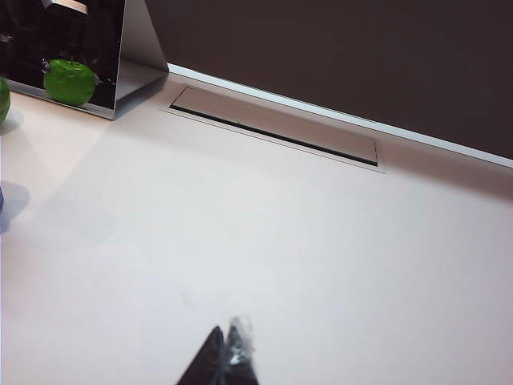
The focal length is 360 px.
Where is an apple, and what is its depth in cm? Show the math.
Location: (70, 82)
Edges: (44, 76), (94, 88)
Span in the image = √((94 - 44)² + (88 - 76)²) = 51 px
True span ≈ 7.7 cm
Distance = focal length × true span / span in the image = 360 × 7.7 / 51 = 54.4 cm
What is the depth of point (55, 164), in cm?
45.9
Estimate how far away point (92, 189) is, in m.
0.440
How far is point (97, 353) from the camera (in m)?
0.300
